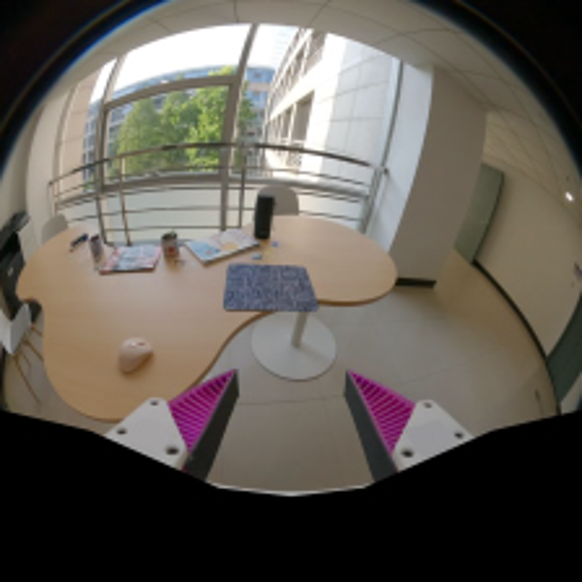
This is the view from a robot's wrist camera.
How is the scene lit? Bright daylight comes in through the large window.
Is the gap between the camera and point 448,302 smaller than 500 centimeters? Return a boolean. True
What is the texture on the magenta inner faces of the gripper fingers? Ridged, with parallel lines
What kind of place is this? It is an indoor room, like an office, with a large window and a railing.
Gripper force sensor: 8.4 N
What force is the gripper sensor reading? The gripper force sensor reads 8.4 N.
